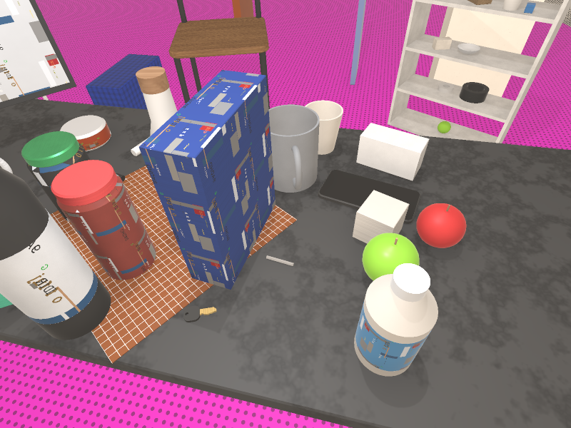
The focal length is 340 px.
Figure out the depth difference between the can at (88, 131) and the closer key at (196, 313)
Roughly is fine. Don't use digits.
Answer:
Twenty-four centimetres
Need depth of the mug at (292, 145) from the camera. Roughly is fine. Don't use digits.
Answer:
Fifty centimetres
Is pixel (6, 261) at less than 50 centimetres from the camera?
Answer:
Yes
Of pixel (337, 97) and the box at (216, 174), which is a longer way from the camera?
Answer:
Pixel (337, 97)
